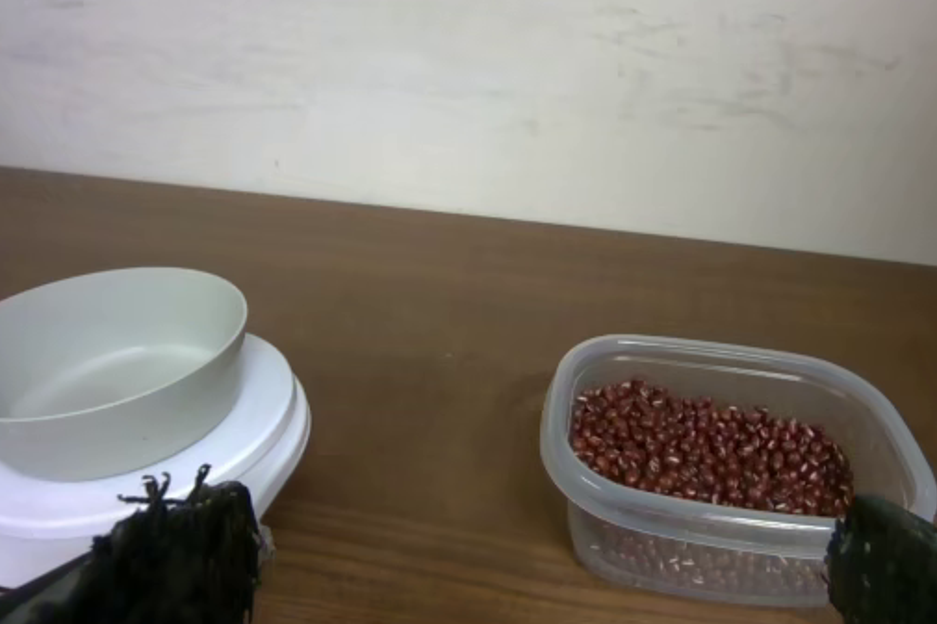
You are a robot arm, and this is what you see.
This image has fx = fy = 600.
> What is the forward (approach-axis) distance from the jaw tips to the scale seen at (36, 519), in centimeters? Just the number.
10.7
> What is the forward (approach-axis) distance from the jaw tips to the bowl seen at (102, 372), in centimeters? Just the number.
19.1
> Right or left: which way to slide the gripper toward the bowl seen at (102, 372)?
left
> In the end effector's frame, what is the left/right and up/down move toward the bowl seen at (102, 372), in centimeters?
left by 23.4 / down by 9.2
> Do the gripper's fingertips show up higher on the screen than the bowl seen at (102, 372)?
no
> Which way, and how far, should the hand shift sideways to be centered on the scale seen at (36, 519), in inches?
left by 8.2
